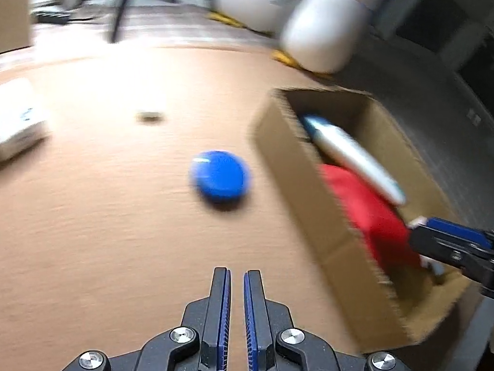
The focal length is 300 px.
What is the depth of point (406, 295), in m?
0.28
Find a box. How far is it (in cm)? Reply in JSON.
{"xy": [396, 310], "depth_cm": 18.5}
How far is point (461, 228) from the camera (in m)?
0.18
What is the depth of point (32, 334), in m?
0.15
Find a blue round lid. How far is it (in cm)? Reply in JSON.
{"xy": [220, 176], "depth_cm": 26.1}
